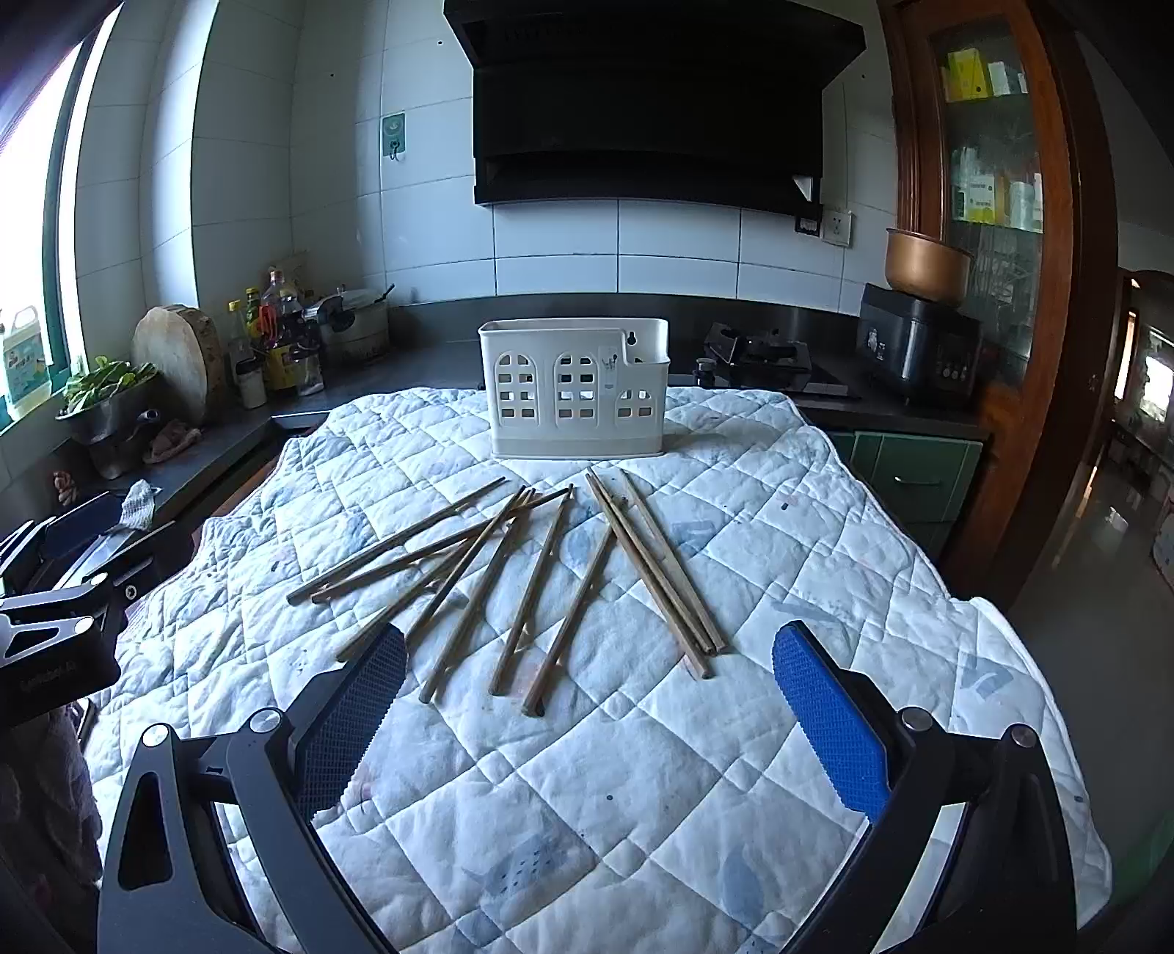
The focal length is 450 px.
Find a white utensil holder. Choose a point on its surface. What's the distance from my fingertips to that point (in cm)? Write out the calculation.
Where the fingertips would meet: pixel (589, 624), depth ≈ 12.9 cm
White utensil holder: pixel (577, 389), depth ≈ 44.8 cm
Forward = object depth - fingertip depth = 44.8 - 12.9 = 31.9 cm
Right of the fingertips ≈ -0.9 cm
Down from the fingertips ≈ -14.8 cm
Straight-line distance = sqrt(forward^2 + right^2 + down^2) = sqrt(31.9^2 + (-0.9)^2 + (-14.8)^2) = 35.2 cm
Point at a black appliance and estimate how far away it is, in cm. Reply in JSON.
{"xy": [919, 346], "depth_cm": 70.8}
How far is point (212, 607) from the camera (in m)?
0.277
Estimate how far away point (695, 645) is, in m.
0.269
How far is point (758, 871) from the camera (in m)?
0.142
